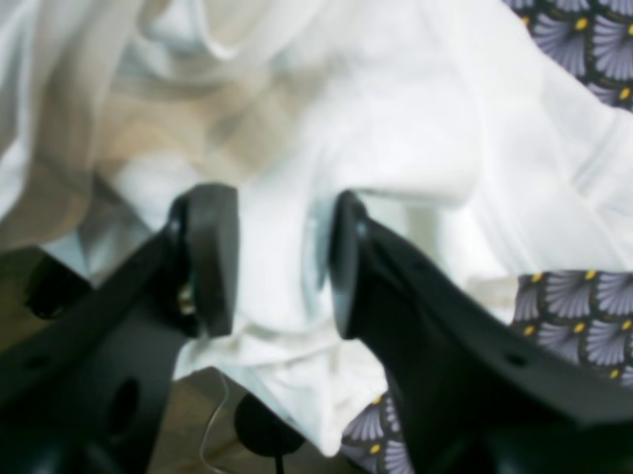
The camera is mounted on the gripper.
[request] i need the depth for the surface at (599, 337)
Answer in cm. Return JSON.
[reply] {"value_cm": 20.0}
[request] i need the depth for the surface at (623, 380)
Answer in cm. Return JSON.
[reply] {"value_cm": 21.1}
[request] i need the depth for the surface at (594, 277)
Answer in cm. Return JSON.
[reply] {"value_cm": 19.1}
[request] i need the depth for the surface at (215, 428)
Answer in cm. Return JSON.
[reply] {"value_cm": 95.7}
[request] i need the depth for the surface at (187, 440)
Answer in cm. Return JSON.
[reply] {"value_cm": 95.0}
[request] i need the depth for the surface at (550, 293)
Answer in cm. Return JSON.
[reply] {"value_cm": 18.9}
